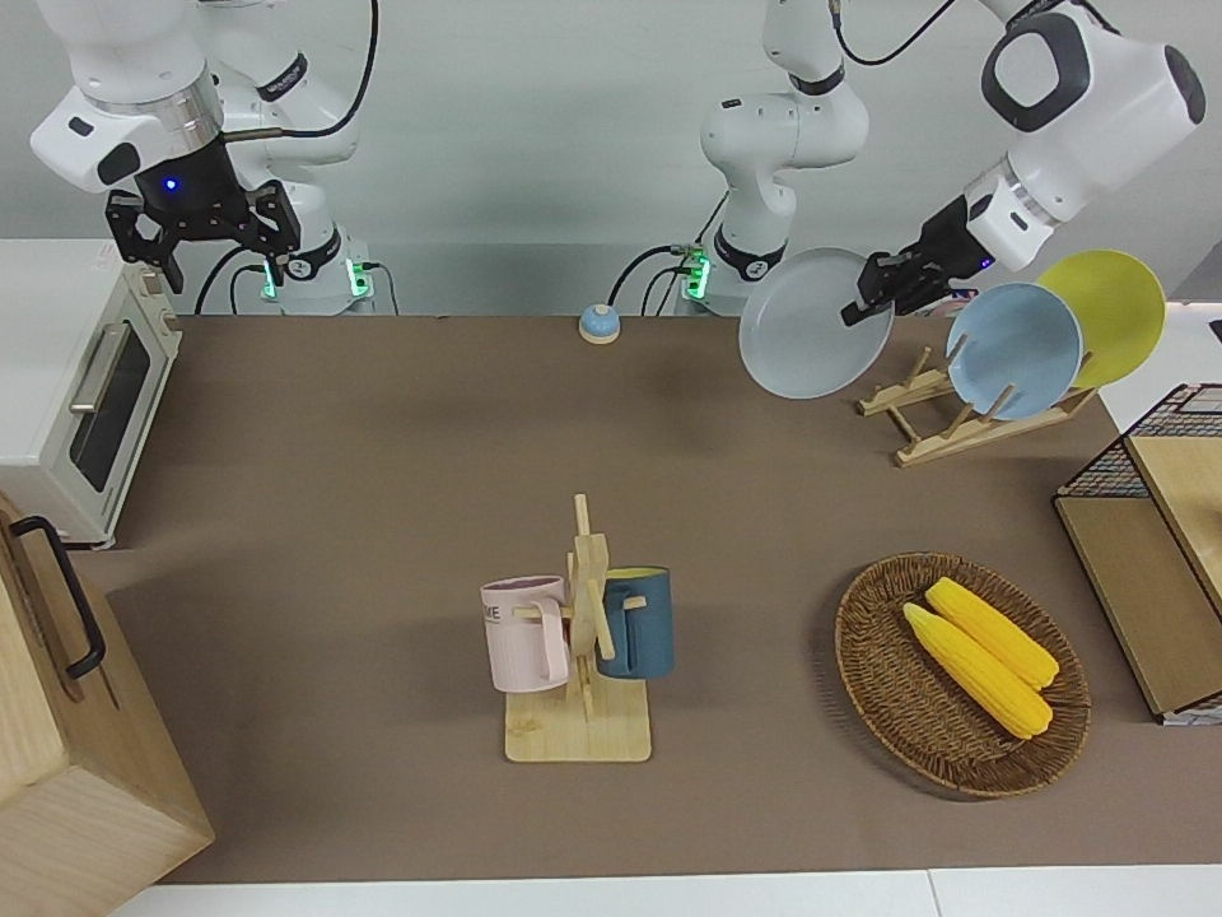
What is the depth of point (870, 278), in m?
0.84
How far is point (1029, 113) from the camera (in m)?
0.71
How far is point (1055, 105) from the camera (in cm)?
69.1
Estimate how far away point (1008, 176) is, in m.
0.73
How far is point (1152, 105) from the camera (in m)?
0.64
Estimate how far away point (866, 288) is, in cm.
86.3
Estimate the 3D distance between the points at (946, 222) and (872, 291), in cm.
9.5
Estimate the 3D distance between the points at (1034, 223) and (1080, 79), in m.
0.12
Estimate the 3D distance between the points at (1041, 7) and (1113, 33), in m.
0.16
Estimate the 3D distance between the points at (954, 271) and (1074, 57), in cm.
20.2
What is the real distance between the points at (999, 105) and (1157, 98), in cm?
12.6
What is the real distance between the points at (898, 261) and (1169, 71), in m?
0.25
